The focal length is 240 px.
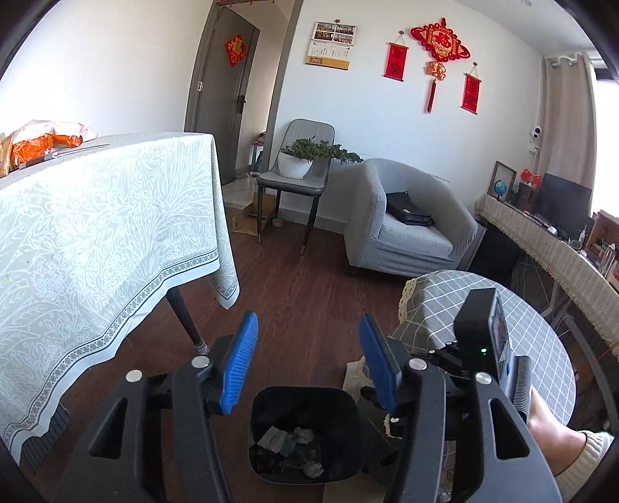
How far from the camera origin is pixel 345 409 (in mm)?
453

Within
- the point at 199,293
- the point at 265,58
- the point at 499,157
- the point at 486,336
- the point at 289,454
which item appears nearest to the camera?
the point at 486,336

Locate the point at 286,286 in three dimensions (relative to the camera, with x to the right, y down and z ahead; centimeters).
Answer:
(-10.9, 15.2, 120.1)

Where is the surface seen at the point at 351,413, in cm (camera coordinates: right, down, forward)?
(9.5, 34.1, 42.8)

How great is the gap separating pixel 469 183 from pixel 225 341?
2.00 meters

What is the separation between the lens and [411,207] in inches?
55.37

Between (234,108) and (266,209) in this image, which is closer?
(266,209)

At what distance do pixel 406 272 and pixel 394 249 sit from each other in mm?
178

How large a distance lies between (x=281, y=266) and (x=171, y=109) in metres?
1.61

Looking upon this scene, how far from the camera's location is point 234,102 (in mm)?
2145

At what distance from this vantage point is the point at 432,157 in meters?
1.48

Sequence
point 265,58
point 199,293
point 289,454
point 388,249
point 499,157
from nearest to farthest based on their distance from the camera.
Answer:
1. point 289,454
2. point 199,293
3. point 388,249
4. point 499,157
5. point 265,58

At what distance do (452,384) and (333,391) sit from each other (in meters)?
0.46

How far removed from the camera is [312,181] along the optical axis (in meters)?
1.43

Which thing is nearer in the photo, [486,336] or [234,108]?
[486,336]

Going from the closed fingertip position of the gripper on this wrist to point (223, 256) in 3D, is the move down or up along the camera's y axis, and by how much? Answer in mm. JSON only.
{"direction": "up", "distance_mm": 35}

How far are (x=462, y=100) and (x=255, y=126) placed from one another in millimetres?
2405

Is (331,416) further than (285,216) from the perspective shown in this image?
No

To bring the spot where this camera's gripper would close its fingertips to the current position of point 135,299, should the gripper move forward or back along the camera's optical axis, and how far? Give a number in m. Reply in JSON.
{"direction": "forward", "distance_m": 0.177}

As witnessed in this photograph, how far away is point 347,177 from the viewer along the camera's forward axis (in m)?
1.66

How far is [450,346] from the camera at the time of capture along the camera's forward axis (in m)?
0.23

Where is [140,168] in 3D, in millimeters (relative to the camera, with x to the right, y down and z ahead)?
(-235, -124, 257)

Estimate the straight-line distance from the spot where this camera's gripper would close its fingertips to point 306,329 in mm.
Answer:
888

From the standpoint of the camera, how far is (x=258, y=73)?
2144mm

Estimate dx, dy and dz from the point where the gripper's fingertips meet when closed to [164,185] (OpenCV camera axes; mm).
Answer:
(-228, -148, 187)

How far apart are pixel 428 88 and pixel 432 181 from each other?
2.363 feet

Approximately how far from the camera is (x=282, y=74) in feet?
4.57
